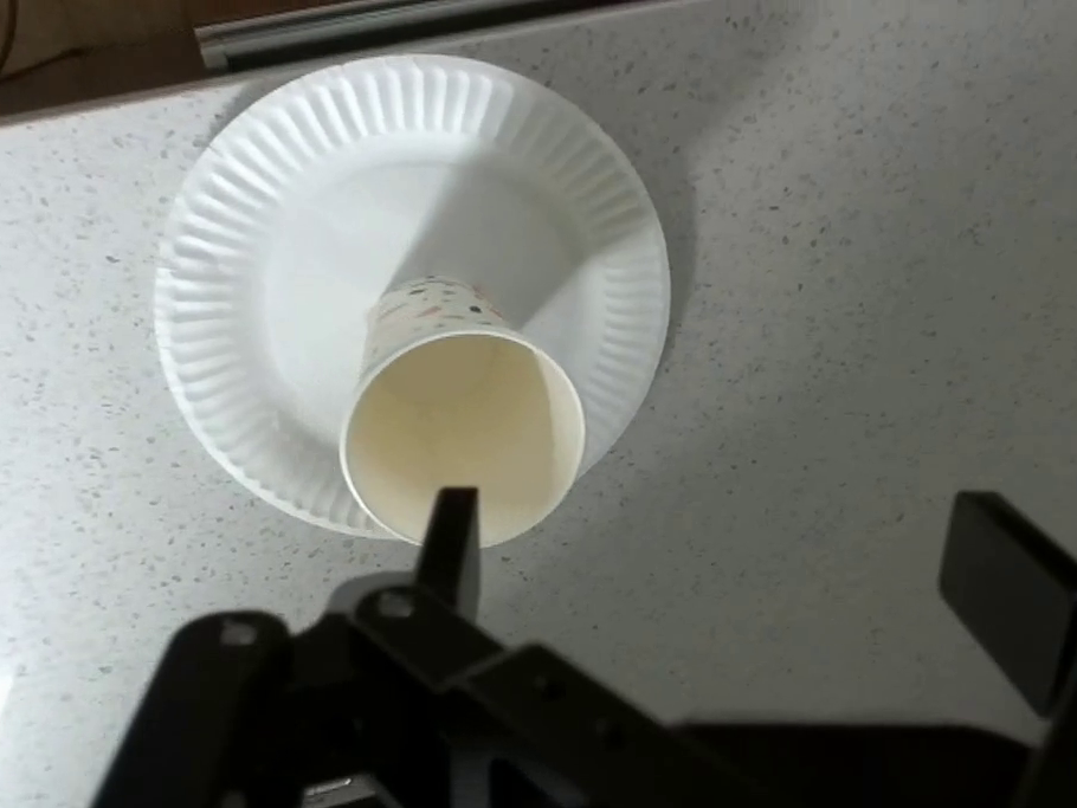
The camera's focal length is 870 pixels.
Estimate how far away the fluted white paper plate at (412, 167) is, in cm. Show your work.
Actual size ≈ 21.9 cm
Edges: (163, 366), (651, 204)
Size in the image = √((651 - 163)² + (366 - 204)²) = 514 px
Depth = focal length × actual size / size in the image = 870 × 21.9 / 514 = 37.1 cm
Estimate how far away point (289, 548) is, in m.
0.437
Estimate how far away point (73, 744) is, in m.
0.459
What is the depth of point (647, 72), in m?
0.370
